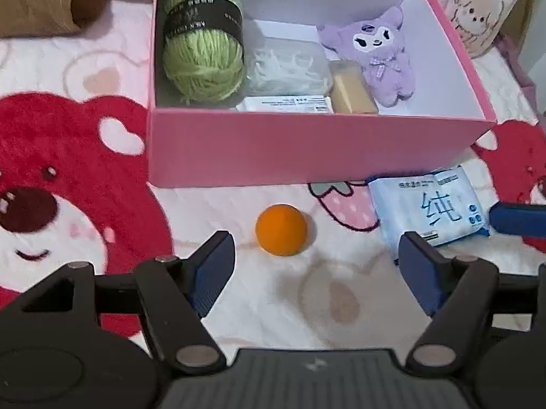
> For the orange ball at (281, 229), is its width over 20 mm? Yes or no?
Yes
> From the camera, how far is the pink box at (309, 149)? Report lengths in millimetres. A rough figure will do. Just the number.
301
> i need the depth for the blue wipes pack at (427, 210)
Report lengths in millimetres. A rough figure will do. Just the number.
378
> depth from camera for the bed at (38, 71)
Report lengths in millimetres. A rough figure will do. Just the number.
306
